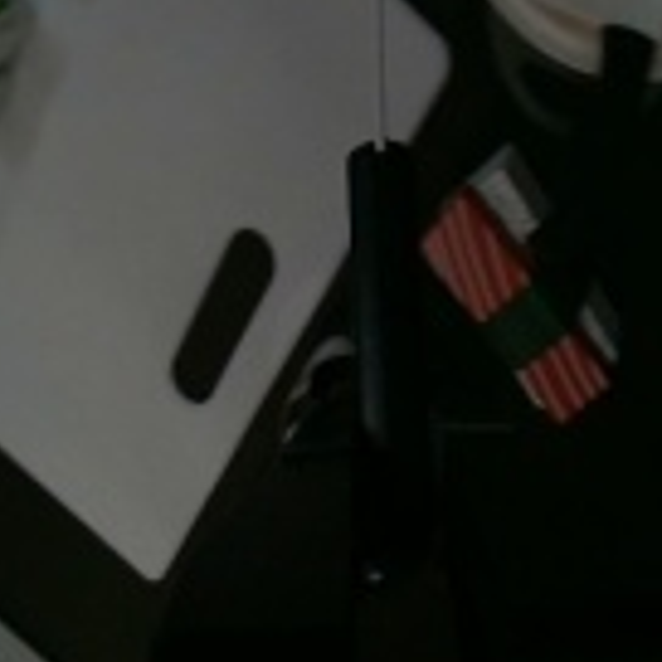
Checking: how far is the spot at (x=143, y=172) from the spot at (x=138, y=55)? (Unit: inches) Return JSON.
Answer:
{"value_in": 1.5}
From this vantage point, how far off is the spot at (x=581, y=386)? (Unit: inches) Return JSON.
Answer:
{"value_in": 10.9}
From the camera, how far is the spot at (x=119, y=109)? (Unit: inches) Return JSON.
Answer:
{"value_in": 12.7}
If you measured straight from the spot at (x=119, y=109) to the spot at (x=343, y=455) with a ruler, what would you get? (Unit: inches) Return JSON.
Answer:
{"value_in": 9.7}
From the viewpoint of this shot, is the spot at (x=523, y=90) under 20 inches away? Return JSON.
Answer:
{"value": true}
